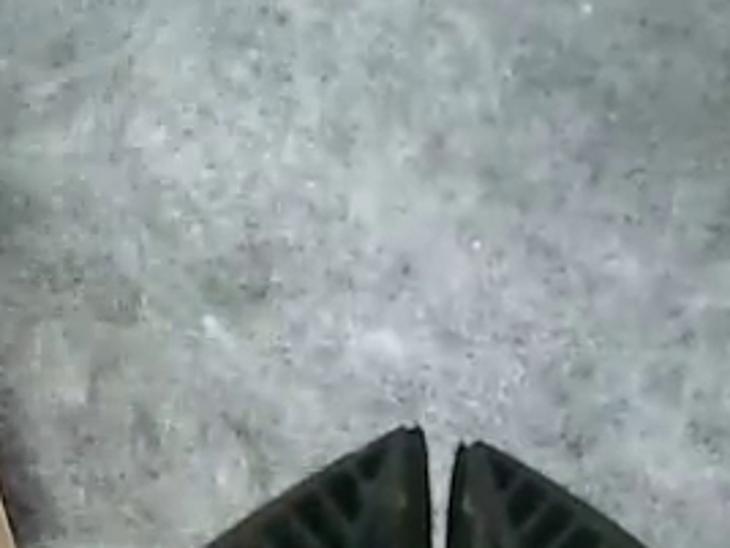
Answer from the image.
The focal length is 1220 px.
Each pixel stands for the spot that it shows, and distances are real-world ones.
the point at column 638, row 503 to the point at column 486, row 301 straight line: 37 mm
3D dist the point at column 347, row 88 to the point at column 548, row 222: 34 mm
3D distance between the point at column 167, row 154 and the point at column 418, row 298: 40 mm
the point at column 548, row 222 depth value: 170 mm
